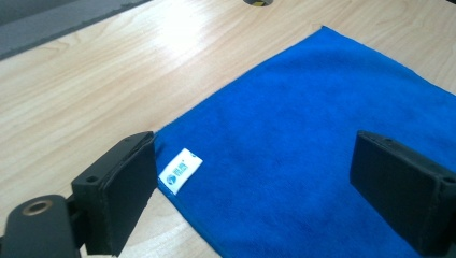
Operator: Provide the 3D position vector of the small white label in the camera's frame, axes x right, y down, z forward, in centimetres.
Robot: (-3.7, 2.9, 19.7)
